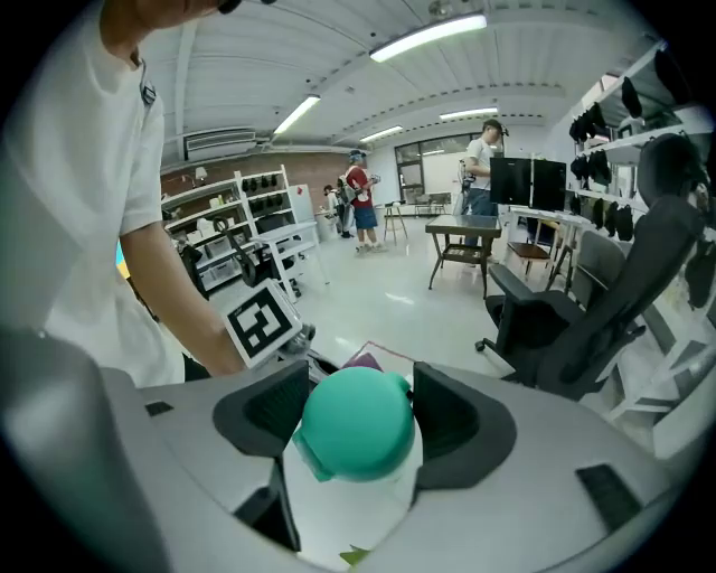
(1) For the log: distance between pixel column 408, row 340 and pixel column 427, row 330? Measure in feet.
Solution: 0.6 ft
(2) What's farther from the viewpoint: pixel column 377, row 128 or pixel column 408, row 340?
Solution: pixel column 377, row 128
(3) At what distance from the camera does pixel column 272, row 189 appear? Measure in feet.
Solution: 11.0 ft
